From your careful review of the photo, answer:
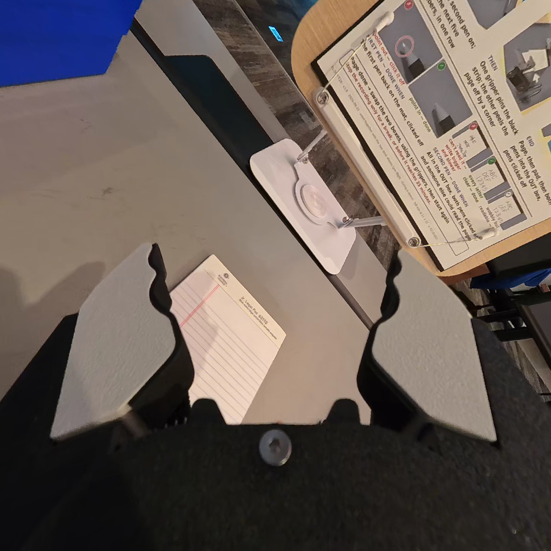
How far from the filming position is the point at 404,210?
1.020 feet

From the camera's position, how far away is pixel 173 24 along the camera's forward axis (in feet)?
1.20

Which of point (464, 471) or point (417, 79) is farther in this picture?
point (417, 79)

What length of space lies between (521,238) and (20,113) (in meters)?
0.51

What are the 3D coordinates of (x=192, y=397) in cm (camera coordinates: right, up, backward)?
(-6.9, -10.1, -22.7)

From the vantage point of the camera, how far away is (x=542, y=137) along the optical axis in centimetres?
26.0

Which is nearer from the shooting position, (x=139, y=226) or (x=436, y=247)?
(x=139, y=226)

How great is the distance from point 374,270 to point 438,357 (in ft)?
1.61

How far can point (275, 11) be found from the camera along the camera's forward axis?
2741 mm

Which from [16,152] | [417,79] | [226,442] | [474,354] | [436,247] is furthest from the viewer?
[436,247]

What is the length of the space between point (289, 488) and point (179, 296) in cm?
22.1

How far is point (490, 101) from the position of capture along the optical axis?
0.26 metres

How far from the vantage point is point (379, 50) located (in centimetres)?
25.7

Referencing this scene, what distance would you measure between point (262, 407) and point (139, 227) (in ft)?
0.68

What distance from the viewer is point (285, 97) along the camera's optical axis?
2.16 metres

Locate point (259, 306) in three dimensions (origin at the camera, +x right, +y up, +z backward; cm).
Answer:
(-1.9, -3.5, -30.6)

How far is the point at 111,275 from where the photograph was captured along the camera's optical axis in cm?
9.8

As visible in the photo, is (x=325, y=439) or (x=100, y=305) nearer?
(x=325, y=439)

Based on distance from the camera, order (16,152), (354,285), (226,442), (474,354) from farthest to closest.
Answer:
(354,285) → (16,152) → (474,354) → (226,442)

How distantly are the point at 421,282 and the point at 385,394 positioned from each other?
48 millimetres

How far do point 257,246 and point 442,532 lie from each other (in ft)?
1.01

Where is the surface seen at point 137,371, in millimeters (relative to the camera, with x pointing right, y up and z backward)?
(-34, -23, -66)

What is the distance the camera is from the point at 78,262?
0.20 metres
